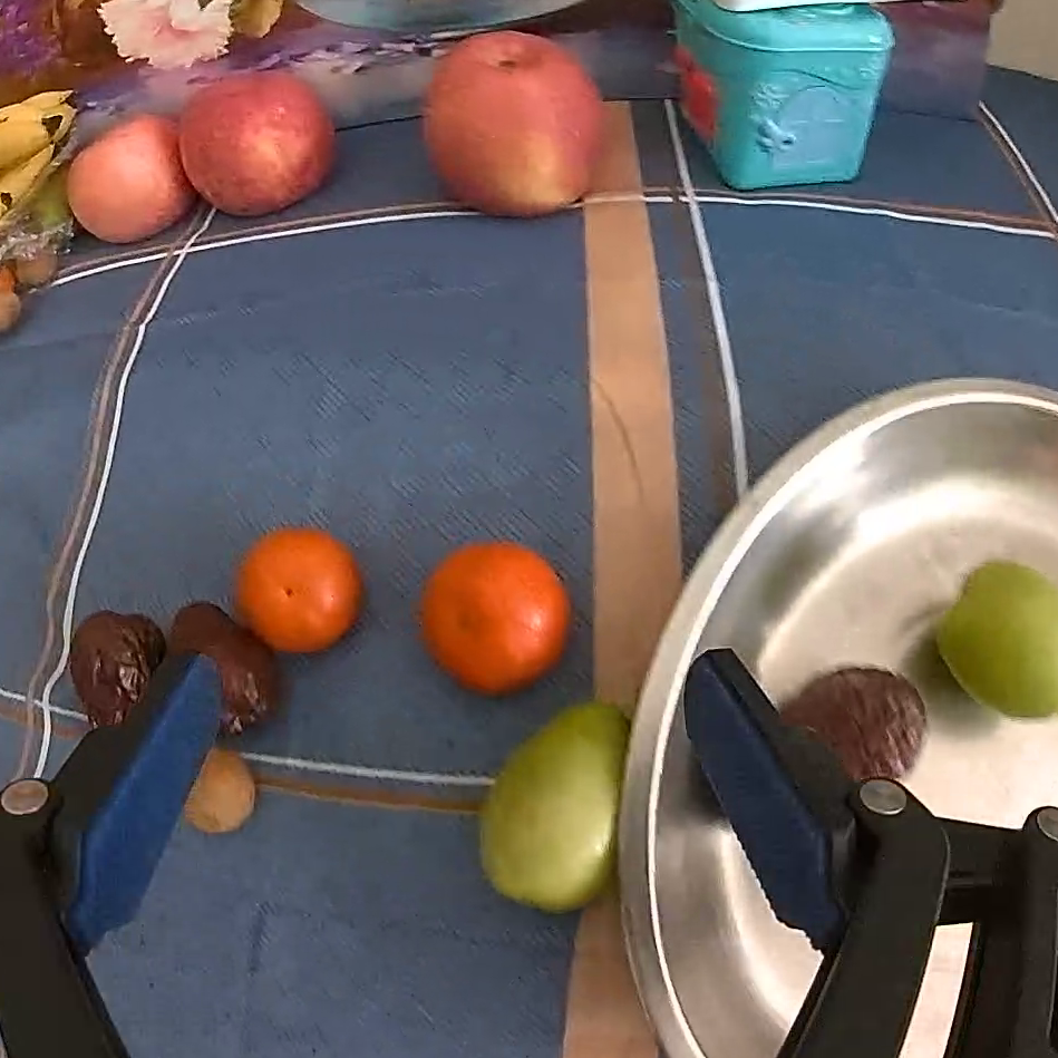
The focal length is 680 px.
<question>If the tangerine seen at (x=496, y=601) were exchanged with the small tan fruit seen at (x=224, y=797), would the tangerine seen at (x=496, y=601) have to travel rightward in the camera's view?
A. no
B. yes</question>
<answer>A.</answer>
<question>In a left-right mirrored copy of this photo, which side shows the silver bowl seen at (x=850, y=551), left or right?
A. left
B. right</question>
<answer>A.</answer>
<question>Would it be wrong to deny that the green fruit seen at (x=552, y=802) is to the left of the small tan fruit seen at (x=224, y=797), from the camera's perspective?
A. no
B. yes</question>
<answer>A.</answer>
